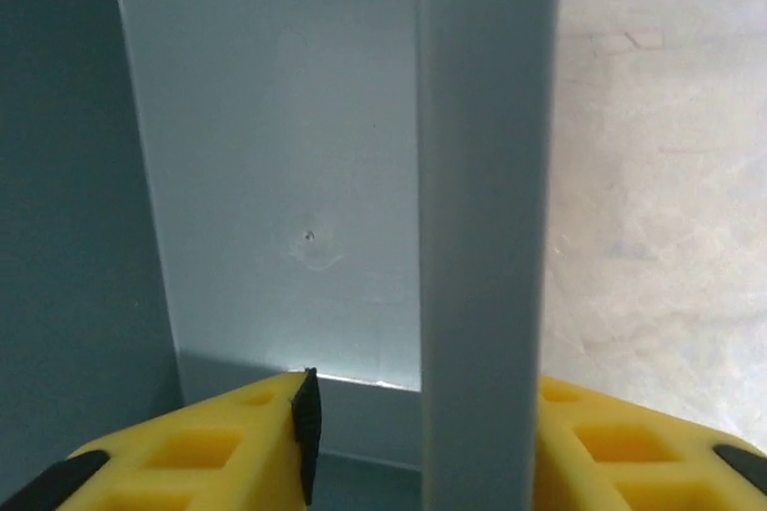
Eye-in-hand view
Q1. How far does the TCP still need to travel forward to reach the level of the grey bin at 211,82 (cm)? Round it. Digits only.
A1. 10

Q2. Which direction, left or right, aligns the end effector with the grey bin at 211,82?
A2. left

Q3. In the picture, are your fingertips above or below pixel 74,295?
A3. below

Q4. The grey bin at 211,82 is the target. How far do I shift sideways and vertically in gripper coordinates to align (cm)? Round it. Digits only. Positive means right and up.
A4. [-7, 4]

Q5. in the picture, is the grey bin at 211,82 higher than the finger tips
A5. yes

